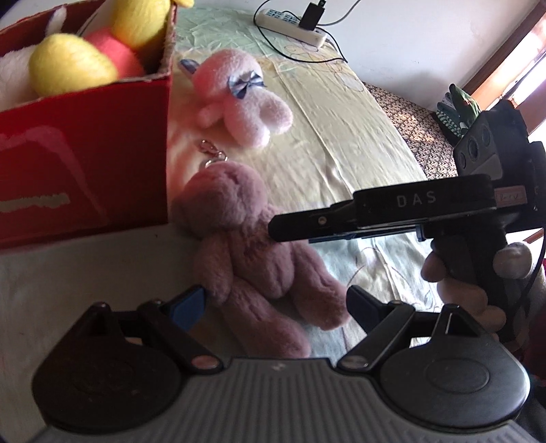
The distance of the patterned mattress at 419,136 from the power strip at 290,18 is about 57cm.
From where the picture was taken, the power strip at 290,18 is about 45cm away.
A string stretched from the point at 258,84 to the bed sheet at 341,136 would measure 14cm.
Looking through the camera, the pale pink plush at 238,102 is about 23cm away.
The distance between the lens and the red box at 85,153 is 9cm.
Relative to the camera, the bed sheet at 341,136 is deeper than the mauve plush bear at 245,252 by 17cm.
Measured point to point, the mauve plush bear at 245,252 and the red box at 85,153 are 11cm apart.
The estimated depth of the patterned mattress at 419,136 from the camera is 74cm.
